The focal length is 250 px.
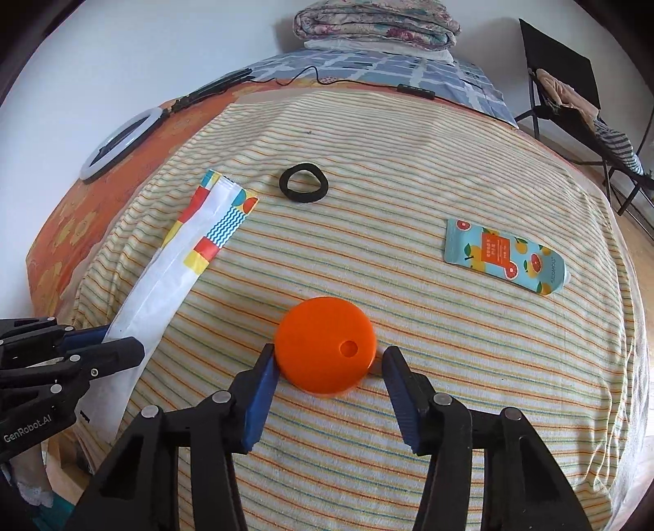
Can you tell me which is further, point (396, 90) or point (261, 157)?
point (396, 90)

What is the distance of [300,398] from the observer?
114 mm

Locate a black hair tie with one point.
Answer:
(303,182)

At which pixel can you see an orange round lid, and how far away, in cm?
(325, 350), 10.4 cm

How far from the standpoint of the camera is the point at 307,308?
113 mm

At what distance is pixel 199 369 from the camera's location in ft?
0.40

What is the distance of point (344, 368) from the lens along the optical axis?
10.1 cm

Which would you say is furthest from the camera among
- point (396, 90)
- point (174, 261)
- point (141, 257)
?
point (396, 90)

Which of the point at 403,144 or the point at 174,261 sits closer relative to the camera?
the point at 174,261

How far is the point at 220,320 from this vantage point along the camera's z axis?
0.14m

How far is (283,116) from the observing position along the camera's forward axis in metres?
0.24

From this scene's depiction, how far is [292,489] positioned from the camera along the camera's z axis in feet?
0.30

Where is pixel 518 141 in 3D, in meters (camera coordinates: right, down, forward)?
(0.252, -0.189, 0.221)

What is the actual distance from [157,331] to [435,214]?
0.665 ft

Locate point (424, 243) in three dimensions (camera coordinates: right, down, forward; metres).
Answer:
(0.062, -0.026, 0.153)

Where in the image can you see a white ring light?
(113, 143)

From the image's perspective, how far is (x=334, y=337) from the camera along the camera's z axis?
0.348 feet

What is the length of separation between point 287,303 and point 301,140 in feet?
0.56

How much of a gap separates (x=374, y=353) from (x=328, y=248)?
0.248 ft
